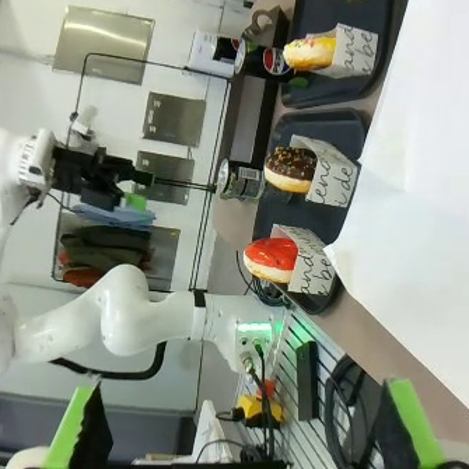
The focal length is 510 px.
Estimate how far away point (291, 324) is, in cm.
106.5
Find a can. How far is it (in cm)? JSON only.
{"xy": [241, 182], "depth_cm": 101.8}
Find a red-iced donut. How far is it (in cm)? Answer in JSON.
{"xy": [269, 256], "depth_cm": 62.7}
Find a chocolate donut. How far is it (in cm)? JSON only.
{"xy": [290, 165], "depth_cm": 60.5}
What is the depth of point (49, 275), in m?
4.060
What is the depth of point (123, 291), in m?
1.098
